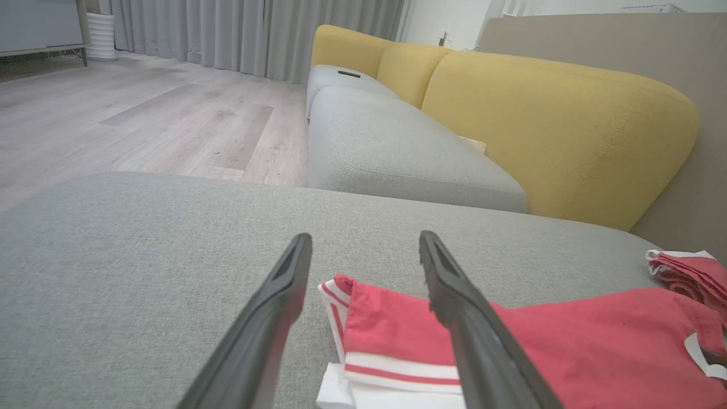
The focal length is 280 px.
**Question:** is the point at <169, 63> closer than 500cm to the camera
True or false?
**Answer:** true

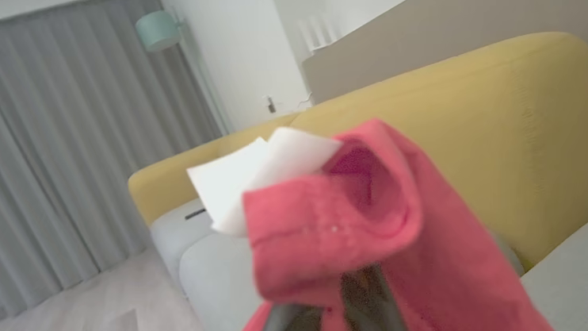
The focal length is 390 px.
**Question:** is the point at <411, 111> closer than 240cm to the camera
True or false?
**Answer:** true

